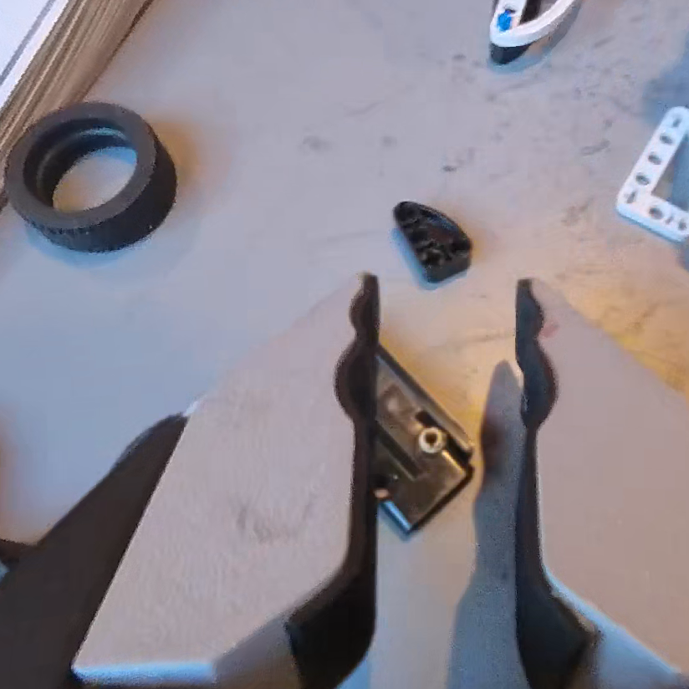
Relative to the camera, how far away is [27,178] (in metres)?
0.204

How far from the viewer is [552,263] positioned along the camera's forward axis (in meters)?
0.182

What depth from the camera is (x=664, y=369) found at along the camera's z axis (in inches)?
6.55

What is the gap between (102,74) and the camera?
22.9 cm

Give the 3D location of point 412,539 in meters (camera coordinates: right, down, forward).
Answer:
(0.018, 0.048, 0.164)

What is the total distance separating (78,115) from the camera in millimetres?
206

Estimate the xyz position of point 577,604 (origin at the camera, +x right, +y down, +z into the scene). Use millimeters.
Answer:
(24, 27, 66)

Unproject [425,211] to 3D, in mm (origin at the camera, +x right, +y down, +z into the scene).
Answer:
(24, -37, 186)

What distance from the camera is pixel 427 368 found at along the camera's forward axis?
0.584 feet

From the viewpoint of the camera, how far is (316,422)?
95mm

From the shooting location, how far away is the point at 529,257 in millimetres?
184

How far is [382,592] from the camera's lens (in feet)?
0.528
